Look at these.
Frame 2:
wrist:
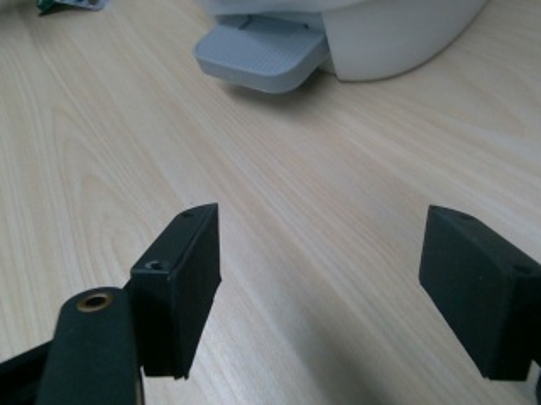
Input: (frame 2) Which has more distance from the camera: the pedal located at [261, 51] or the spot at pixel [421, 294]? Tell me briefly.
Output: The pedal located at [261, 51], I'd say.
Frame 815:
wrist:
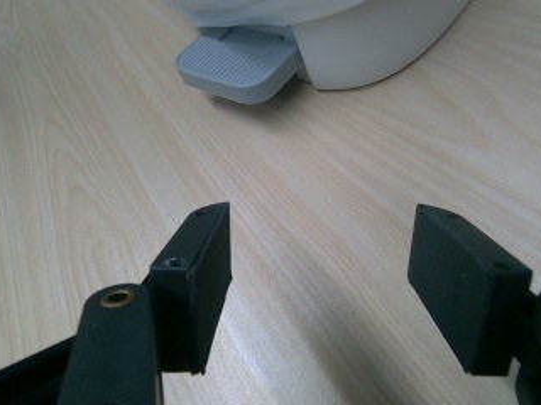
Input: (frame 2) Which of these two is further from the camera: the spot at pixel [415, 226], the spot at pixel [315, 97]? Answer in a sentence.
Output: My answer is the spot at pixel [315, 97].
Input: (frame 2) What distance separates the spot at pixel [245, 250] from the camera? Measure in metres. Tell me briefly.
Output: Depth: 0.154 m.
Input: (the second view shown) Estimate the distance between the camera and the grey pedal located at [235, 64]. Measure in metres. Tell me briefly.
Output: Roughly 0.179 m.
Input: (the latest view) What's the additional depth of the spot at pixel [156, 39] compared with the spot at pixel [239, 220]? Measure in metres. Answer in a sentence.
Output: The spot at pixel [156, 39] is farther by 0.108 m.
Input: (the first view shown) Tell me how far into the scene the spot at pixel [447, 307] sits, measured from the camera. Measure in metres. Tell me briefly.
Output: Maybe 0.085 m.
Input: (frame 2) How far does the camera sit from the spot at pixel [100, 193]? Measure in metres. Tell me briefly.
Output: Roughly 0.198 m from the viewpoint.
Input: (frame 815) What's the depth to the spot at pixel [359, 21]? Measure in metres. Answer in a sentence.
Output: I'd estimate 0.150 m.
